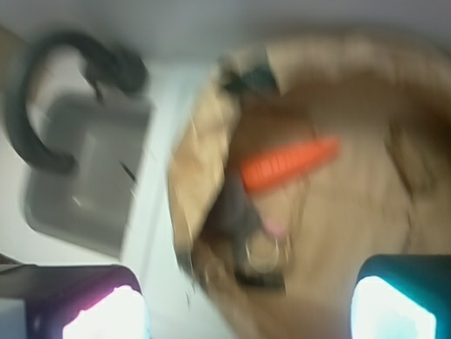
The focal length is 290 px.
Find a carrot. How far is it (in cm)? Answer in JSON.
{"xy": [289, 164], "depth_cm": 29.0}
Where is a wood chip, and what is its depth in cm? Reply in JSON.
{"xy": [408, 156], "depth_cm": 27.5}
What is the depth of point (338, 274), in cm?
27.6
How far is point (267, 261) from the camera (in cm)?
28.4
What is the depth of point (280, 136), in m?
0.30
